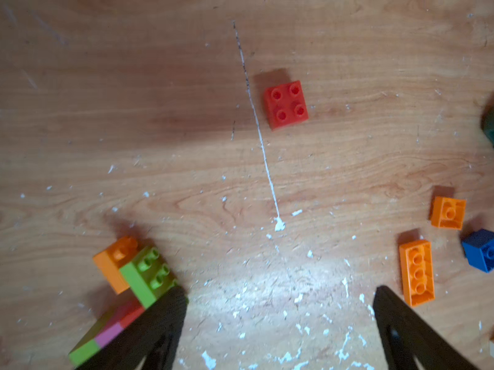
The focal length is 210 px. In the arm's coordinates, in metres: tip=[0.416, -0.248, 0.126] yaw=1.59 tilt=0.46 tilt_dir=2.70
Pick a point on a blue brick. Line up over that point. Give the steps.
Blue brick: pixel (483, 245)
Where the gripper would land: (254, 229)
Gap right in the picture ≈ 0.249 m
Gap up in the picture ≈ -0.028 m
Picture right, in the arm's axes = (cos(yaw), sin(yaw)) = (cos(1.59), sin(1.59)) = (-0.019, 1.000)
Picture up, in the arm's axes = (-sin(yaw), cos(yaw)) = (-1.000, -0.019)
Move = gap right × picture right + gap up × picture up = 0.249 × (-0.019, 1.000) + (-0.028) × (-1.000, -0.019) = (0.023, 0.250) m
Goal = tip + move = (0.416, -0.248) + (0.023, 0.250) = (0.439, 0.002) m
Distance to move = √(0.023² + 0.250²) = 0.251 m
Lined up before moving (within 0.02 m)? 0.251 ≥ 0.02, so no
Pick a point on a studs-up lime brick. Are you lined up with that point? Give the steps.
Studs-up lime brick: pixel (148, 275)
Where the gripper would land: (254, 229)
Gap right in the picture ≈ -0.085 m
Gap up in the picture ≈ -0.023 m
Picture right, in the arm's axes = (cos(yaw), sin(yaw)) = (cos(1.59), sin(1.59)) = (-0.019, 1.000)
Picture up, in the arm's axes = (-sin(yaw), cos(yaw)) = (-1.000, -0.019)
Move = gap right × picture right + gap up × picture up = -0.085 × (-0.019, 1.000) + (-0.023) × (-1.000, -0.019) = (0.025, -0.085) m
Goal = tip + move = (0.416, -0.248) + (0.025, -0.085) = (0.441, -0.333) m
Distance to move = √(0.025² + (-0.085)²) = 0.089 m
Lined up (within 0.02 m)? 0.089 ≥ 0.02, so no
